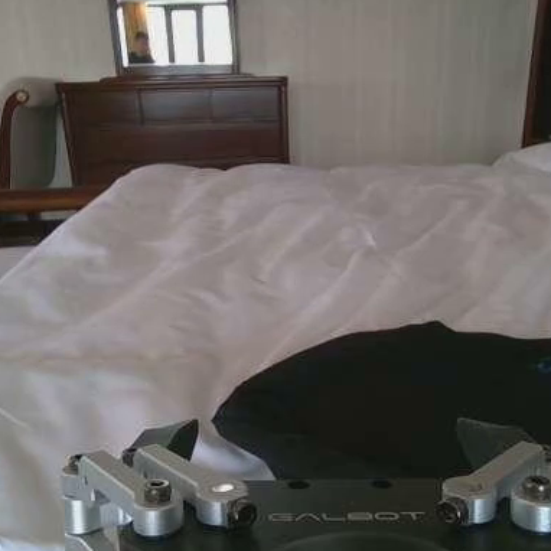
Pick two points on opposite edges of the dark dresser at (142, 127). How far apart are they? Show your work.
True size ≈ 111.9 cm
Opposite edges: (65, 135), (286, 113)
Size in pixels = √((286 − 65)² + (135 − 113)²) = 222 px
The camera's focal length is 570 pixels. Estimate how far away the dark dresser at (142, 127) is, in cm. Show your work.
Distance = focal length × true size / size in pixels = 570 × 111.9 / 222 = 287.3 cm
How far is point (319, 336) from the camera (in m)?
0.536
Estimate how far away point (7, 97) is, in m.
2.520
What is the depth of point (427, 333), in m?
0.466
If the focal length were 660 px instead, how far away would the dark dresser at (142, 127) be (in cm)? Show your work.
Distance = focal length × true size / size in pixels = 660 × 111.9 / 222 = 332.7 cm
